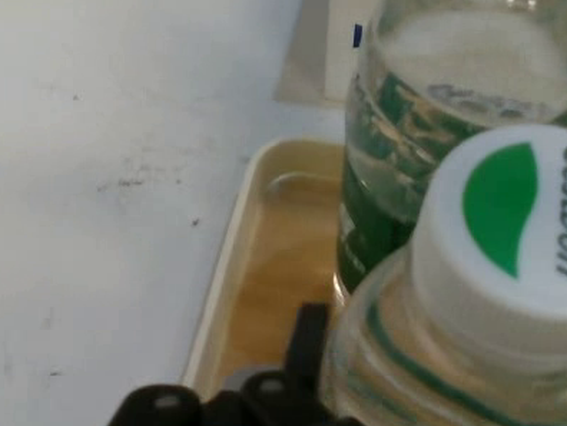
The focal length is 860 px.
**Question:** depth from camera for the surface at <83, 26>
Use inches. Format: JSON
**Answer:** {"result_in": 15.7}

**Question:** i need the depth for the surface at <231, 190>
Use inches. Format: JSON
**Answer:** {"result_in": 13.7}

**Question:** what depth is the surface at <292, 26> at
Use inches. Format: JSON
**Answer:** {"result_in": 15.6}

